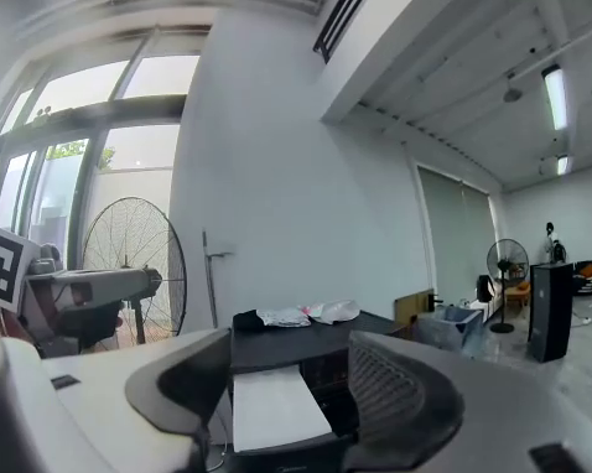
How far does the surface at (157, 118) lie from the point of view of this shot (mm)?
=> Roughly 1350 millimetres from the viewpoint.
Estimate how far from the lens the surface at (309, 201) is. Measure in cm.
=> Approximately 138.2 centimetres.
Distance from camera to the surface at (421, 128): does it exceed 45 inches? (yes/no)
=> Yes.
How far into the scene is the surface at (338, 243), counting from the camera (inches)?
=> The camera is 55.5 inches from the surface at (338, 243).
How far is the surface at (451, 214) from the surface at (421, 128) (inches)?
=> Best guess: 56.7 inches.
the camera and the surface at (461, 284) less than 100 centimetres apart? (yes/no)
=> No.
